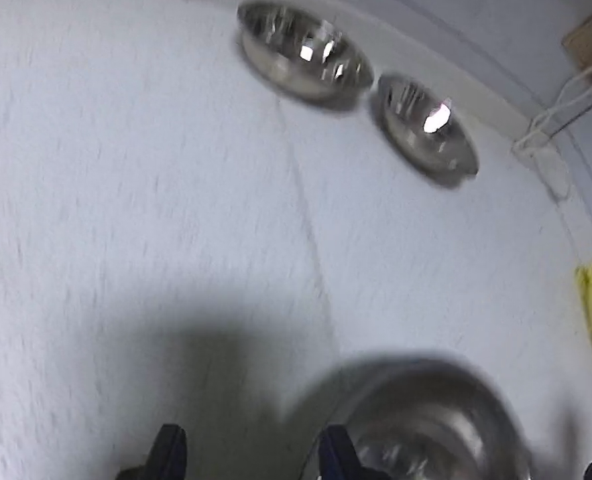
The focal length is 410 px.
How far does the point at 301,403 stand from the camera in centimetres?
18.8

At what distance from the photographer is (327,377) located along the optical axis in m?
0.20

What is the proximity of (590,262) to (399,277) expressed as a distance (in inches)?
18.52

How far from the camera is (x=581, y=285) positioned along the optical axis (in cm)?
49.6

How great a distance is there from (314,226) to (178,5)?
24.4 centimetres

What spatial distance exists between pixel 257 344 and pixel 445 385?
0.10 meters

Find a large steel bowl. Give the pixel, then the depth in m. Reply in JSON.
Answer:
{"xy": [448, 479], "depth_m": 0.187}

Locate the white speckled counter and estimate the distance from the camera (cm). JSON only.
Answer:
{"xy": [59, 211], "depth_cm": 17.3}

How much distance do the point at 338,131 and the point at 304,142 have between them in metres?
0.04

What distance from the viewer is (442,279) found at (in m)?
0.30

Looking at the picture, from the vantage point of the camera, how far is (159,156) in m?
0.22

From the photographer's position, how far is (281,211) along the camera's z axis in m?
0.24

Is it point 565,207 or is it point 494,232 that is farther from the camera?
point 565,207

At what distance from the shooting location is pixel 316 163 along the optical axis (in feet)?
0.93

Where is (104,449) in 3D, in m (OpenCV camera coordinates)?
(-0.075, 0.080, 0.132)

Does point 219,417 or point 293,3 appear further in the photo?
point 293,3

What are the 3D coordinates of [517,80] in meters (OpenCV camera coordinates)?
(0.316, -0.243, 0.497)

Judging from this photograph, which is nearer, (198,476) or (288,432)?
(198,476)

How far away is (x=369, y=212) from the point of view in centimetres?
28.7
